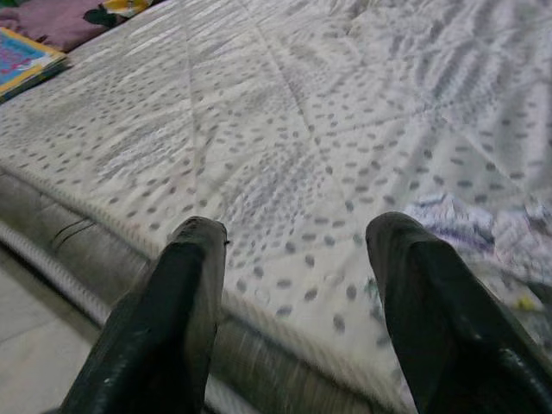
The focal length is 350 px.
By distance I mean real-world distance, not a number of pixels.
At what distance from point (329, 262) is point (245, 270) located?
0.161 ft

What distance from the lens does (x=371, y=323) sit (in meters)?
0.169

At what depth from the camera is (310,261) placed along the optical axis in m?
0.201

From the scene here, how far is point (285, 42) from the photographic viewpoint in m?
0.435

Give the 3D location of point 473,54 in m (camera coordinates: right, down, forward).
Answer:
(0.188, -0.141, 0.327)

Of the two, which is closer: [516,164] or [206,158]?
[516,164]

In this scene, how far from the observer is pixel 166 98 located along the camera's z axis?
1.273 feet

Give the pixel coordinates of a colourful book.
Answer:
[27,56]

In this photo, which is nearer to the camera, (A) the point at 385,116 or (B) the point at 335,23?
(A) the point at 385,116

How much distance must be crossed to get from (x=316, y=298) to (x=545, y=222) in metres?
0.129

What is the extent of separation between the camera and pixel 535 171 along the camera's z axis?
0.701ft

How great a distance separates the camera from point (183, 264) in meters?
0.069

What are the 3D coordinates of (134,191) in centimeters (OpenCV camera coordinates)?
(-11.2, -1.1, 28.1)

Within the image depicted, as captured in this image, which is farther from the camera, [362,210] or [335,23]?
[335,23]

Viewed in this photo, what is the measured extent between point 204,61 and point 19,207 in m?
0.263

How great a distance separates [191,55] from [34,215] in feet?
0.911

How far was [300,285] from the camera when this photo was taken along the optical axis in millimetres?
191

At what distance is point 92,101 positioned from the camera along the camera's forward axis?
425 millimetres
